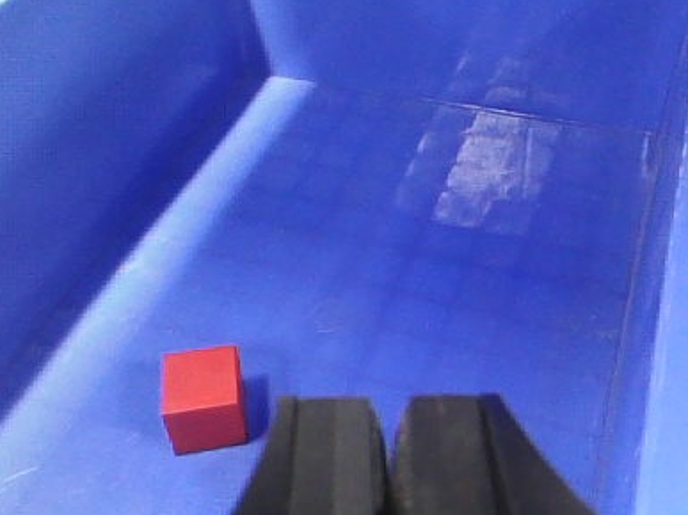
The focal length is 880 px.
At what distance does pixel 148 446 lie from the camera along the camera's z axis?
437 millimetres

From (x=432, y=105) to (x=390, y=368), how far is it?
9.45 inches

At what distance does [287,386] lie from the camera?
0.456 m

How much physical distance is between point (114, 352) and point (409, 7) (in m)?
0.297

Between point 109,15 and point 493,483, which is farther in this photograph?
point 109,15

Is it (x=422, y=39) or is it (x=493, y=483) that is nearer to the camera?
(x=493, y=483)

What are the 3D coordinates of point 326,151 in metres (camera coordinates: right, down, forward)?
(-0.012, -0.073, 0.598)

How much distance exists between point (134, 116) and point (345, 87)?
17.2cm

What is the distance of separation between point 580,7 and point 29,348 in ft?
1.261

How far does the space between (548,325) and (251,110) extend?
28.2 cm

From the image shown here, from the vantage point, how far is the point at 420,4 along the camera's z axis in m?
0.583

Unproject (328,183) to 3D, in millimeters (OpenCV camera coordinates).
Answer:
(-10, -49, 573)

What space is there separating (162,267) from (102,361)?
0.238 feet

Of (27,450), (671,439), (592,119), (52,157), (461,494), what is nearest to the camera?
(461,494)

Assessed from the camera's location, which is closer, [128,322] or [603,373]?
[603,373]

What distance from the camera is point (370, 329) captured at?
481 mm

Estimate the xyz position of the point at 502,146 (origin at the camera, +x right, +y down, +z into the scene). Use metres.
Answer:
(0.107, -0.076, 0.589)

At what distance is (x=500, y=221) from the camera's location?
53.7 cm

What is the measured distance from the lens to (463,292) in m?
0.496

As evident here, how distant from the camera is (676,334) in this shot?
0.261 m

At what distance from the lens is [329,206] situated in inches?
21.96

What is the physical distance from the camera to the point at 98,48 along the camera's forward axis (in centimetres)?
49.8

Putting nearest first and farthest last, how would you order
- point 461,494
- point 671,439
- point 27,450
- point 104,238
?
point 461,494 → point 671,439 → point 27,450 → point 104,238
